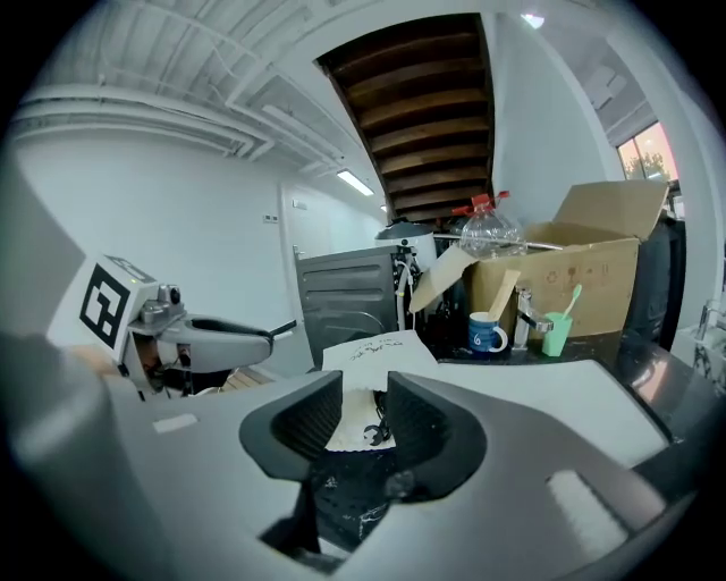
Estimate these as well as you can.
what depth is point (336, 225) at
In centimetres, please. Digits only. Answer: 324.6
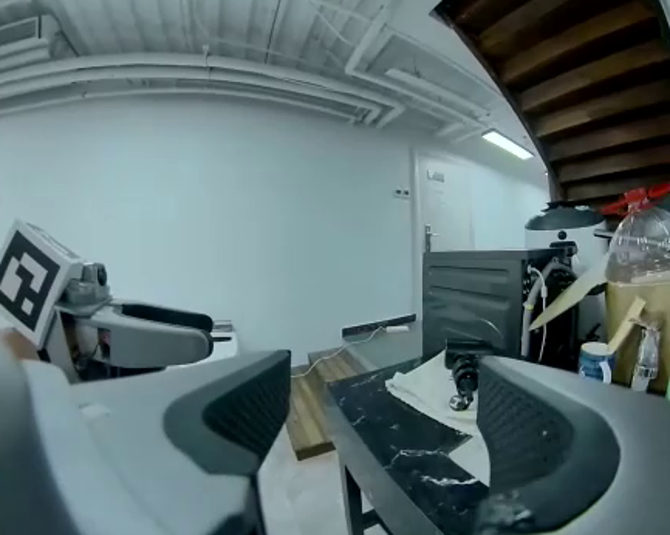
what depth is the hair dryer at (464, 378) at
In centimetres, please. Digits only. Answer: 39.6
